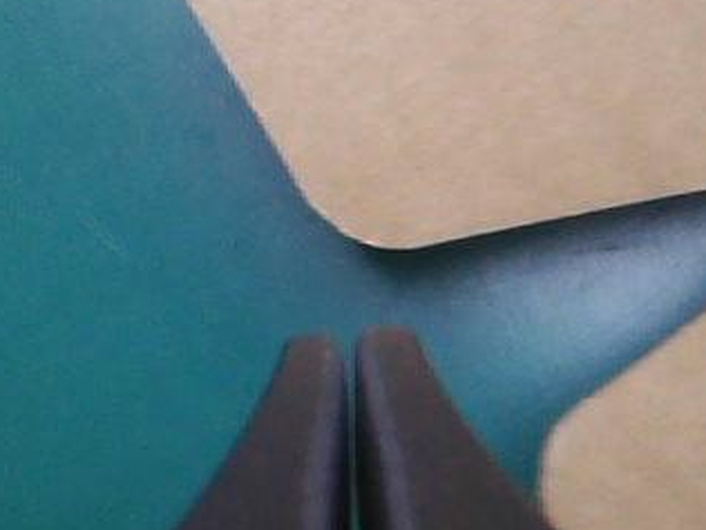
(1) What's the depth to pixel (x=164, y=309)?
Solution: approx. 24.4 centimeters
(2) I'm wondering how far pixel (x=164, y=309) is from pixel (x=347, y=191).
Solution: approx. 4.9 centimeters
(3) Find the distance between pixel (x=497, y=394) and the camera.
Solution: approx. 23.4 centimeters
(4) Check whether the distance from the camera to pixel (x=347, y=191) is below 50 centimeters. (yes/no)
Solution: yes
